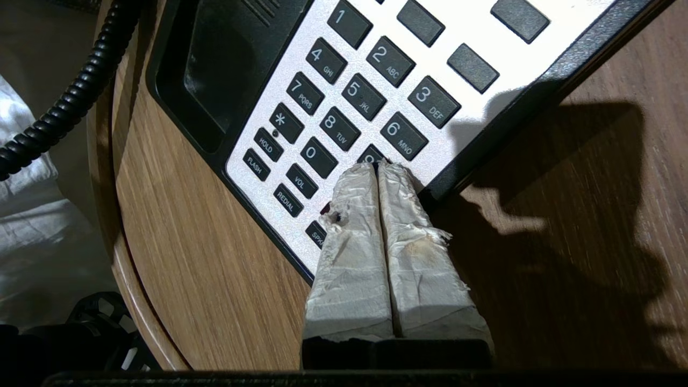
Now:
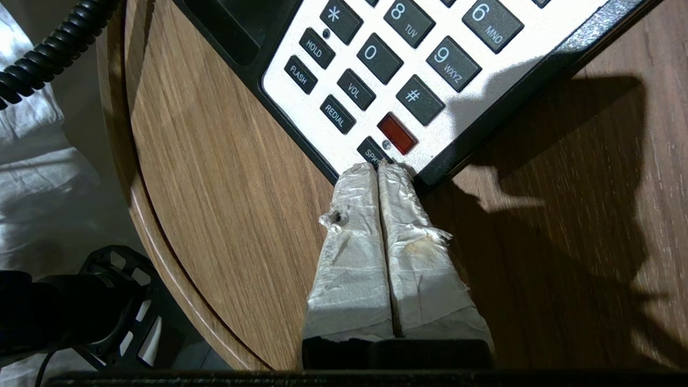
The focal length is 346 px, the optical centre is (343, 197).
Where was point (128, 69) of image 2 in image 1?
[114, 140]
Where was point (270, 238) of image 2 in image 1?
[241, 298]
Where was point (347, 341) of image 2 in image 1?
on the gripper
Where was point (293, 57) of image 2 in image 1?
[250, 150]
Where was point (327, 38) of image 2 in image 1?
[276, 137]
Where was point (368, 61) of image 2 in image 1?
[310, 158]
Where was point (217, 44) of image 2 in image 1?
[188, 133]
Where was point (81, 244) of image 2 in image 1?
[70, 291]
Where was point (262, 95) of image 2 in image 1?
[225, 179]
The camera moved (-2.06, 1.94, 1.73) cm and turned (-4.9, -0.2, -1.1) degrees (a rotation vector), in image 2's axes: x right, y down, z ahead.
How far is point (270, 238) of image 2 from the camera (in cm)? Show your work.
Match in image 1: (241, 298)
Lens distortion: small
Without the rotation = (241, 298) rotated by (4.9, 0.2, 1.1) degrees = (243, 265)
Shift in x = 243 − 270 = -27 px
Pixels from centre = 243 − 343 = -100 px
Depth = (focal length × move right − pixels from centre × move ahead) / shift = (346 × (-2.06) − (-100) × 1.73) / (-27) = (-712.76 − (-173)) / (-27) = -539.76 / (-27) = 20.0 cm
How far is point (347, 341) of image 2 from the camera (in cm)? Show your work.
Match in image 1: it moves with the camera, so can't triangulate
Depth ≈ 6.6 cm
